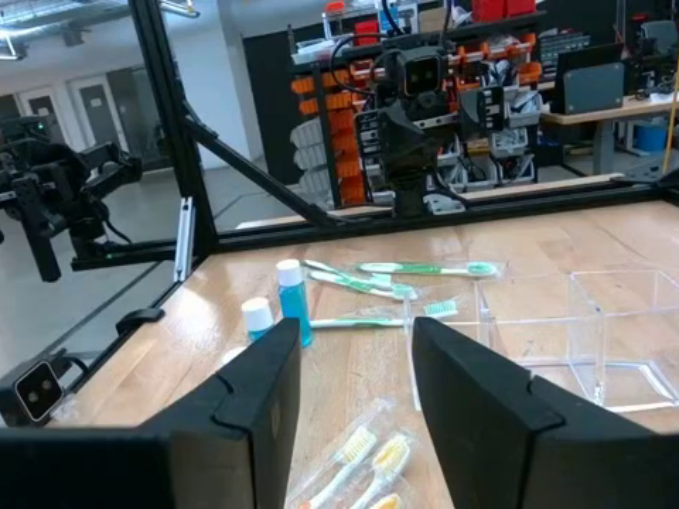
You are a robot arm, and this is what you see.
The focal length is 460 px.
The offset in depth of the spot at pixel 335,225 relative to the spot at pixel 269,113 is -3.4 meters.
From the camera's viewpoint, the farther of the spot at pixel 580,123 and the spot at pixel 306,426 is the spot at pixel 580,123.
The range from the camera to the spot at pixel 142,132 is 4.9 meters.
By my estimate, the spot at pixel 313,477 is 0.3 meters from the camera.
